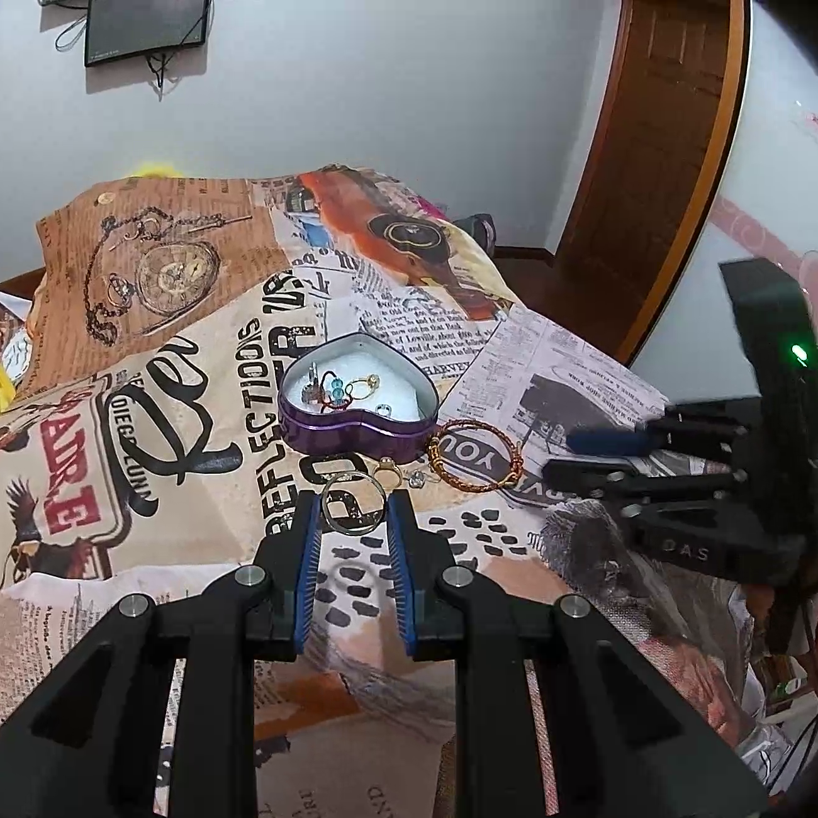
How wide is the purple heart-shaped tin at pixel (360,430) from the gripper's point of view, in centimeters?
Probably around 10.1 cm.
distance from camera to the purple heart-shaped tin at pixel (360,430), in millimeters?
Estimated at 232 mm.
